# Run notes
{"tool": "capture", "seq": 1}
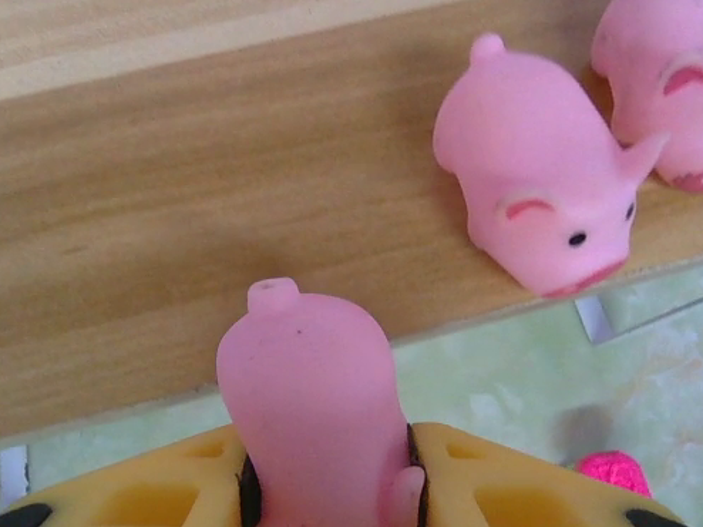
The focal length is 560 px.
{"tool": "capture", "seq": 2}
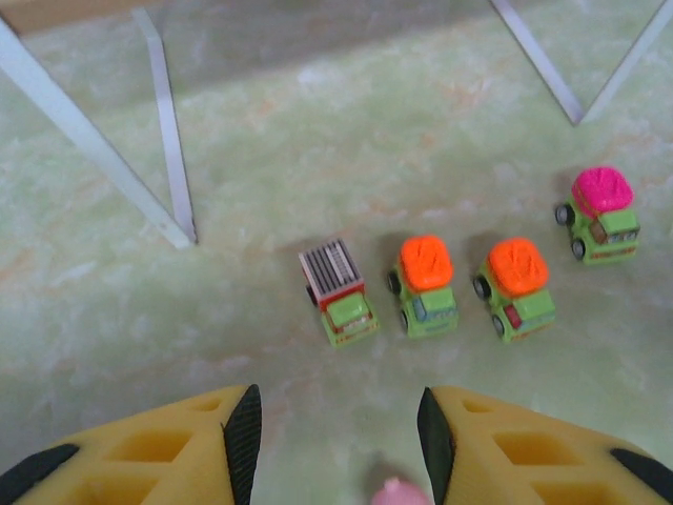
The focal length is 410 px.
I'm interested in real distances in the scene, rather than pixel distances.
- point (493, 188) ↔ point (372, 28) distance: 0.173 metres
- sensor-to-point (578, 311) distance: 0.237 metres
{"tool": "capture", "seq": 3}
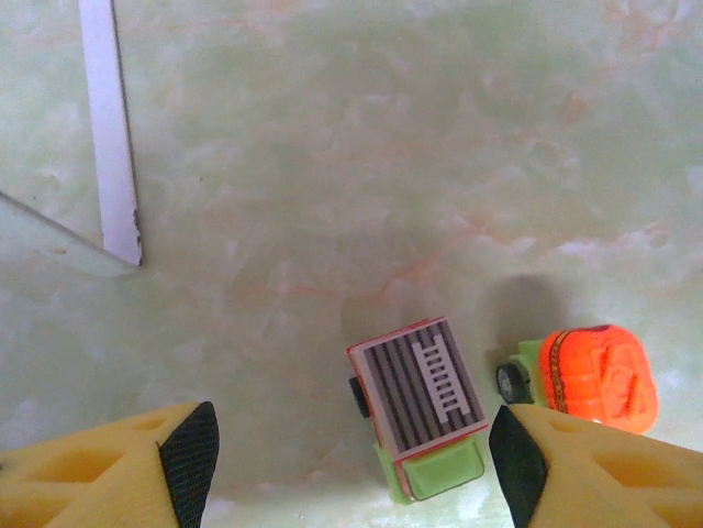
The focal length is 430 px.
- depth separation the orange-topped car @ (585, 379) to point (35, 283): 0.033 metres
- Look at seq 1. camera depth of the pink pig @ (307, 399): 0.074 metres
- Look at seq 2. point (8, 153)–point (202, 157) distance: 0.150 metres
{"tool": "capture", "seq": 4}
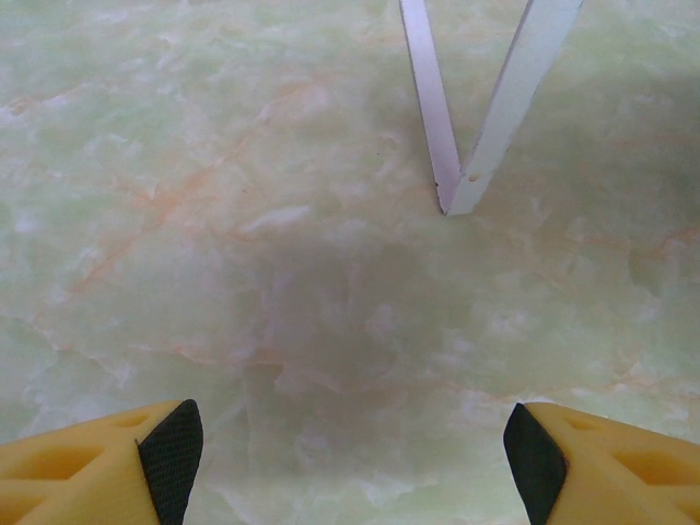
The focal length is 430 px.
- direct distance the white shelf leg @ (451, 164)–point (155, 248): 0.131 metres
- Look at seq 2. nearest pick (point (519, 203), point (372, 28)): Point (519, 203)
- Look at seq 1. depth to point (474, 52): 0.109 metres
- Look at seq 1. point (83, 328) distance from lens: 0.111 metres
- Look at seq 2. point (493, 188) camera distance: 0.272 metres
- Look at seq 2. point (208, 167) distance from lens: 0.291 metres
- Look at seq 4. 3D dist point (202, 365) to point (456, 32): 0.194 metres
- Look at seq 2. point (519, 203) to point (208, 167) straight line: 0.212 metres
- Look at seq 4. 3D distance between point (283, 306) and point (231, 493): 0.070 metres
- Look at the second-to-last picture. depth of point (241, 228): 0.151 metres
